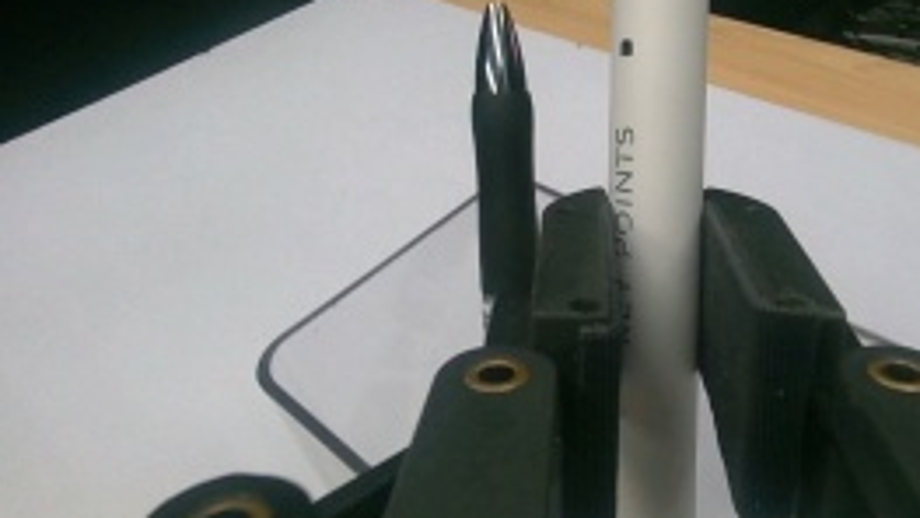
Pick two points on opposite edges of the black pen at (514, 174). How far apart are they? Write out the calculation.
Actual size ~ 1.0 cm
Edges: (478, 175), (534, 174)
Apparent size = sqrt((534 - 478)**2 + (175 - 174)**2) = 56 px
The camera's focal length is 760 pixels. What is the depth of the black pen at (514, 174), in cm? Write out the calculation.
Distance = focal length * actual size / apparent size = 760 * 1.0 / 56 = 13.6 cm
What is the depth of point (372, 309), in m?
0.136
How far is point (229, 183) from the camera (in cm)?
35.2
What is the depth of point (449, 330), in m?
0.150
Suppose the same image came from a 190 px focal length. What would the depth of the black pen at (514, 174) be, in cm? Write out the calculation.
Distance = focal length * actual size / apparent size = 190 * 1.0 / 56 = 3.4 cm
